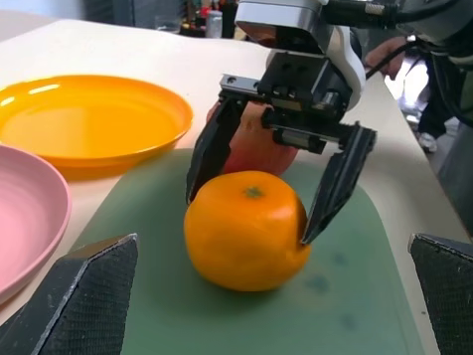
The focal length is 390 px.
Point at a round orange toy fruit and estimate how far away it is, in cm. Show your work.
Pixel: (245, 217)
Opposite edges: (185, 238), (304, 225)
Size in pixels = sqrt((304 - 185)**2 + (238 - 225)**2) = 120 px
Actual size ~ 6.5 cm
Depth = focal length * actual size / size in pixels = 390 * 6.5 / 120 = 21.1 cm
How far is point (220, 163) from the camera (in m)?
0.269
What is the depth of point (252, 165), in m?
0.295
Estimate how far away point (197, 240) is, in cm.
20.9
